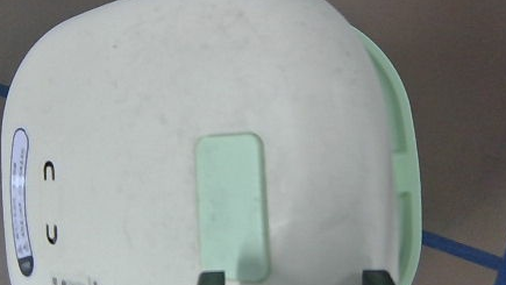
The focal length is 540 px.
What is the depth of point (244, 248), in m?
0.17
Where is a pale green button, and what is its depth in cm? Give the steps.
Pixel: (232, 194)
Edges: (228, 136), (236, 280)
Apparent span = √((236 - 228)² + (280 - 136)²) = 144 px
Real span ≈ 4.7 cm
Distance from the camera = focal length × real span / apparent span = 540 × 4.7 / 144 = 17.6 cm
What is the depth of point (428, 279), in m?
0.41
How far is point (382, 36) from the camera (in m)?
0.42
